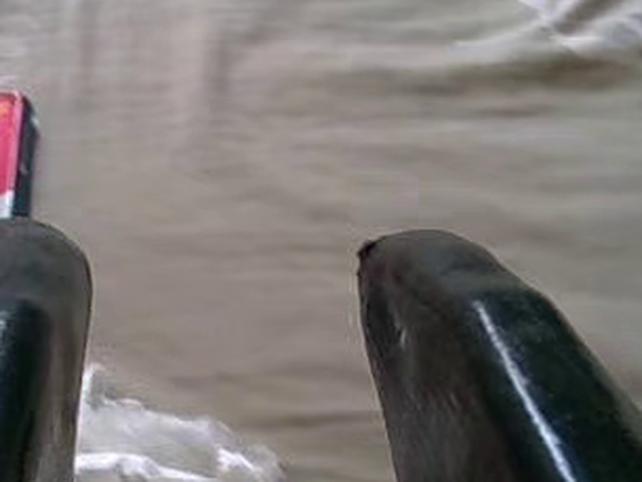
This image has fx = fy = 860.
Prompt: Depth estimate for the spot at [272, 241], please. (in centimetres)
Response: Around 29.9 centimetres

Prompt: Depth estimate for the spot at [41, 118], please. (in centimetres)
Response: Around 32.4 centimetres

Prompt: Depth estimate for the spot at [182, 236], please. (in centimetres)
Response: Around 29.6 centimetres

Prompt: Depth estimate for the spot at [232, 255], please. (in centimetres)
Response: Around 29.4 centimetres

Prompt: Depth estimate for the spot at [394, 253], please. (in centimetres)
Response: Around 9.7 centimetres

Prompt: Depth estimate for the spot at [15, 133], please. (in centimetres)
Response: Around 30.5 centimetres

